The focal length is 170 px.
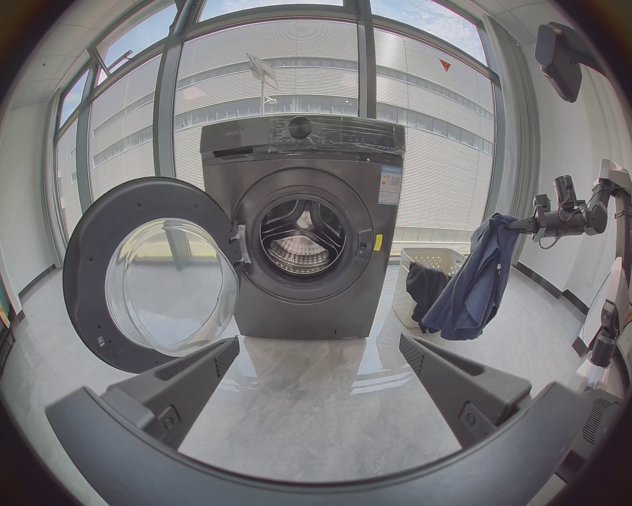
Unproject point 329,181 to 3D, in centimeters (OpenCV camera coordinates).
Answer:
(3.8, -19.6, 45.1)

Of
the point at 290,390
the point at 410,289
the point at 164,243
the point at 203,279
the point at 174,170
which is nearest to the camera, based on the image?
the point at 164,243

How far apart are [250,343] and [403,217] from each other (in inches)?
55.25

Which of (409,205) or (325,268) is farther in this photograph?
(409,205)

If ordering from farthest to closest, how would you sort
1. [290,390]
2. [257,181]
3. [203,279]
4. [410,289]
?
[410,289] → [290,390] → [257,181] → [203,279]

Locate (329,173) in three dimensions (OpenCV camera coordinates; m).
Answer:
(0.038, -0.215, 0.438)

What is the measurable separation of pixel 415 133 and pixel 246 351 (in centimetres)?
175.8

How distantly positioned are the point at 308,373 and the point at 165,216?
2.241ft

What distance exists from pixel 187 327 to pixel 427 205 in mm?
1696

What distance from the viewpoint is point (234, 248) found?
18.62 inches

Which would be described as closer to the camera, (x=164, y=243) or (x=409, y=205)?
(x=164, y=243)

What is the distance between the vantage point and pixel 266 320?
0.660 metres

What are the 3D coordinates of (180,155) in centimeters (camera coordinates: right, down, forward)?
(-105.8, -76.2, 101.4)

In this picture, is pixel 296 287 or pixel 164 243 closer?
pixel 164 243

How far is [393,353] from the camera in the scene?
25.52 inches

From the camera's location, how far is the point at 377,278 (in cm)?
58.1

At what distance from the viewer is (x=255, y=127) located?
0.376 m

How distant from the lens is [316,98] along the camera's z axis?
0.915 metres

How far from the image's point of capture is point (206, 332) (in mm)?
358

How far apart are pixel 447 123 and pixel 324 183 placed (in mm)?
1473

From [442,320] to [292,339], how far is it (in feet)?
1.962

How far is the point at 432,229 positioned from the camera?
4.559 ft

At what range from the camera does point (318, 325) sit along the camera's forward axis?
2.209 ft
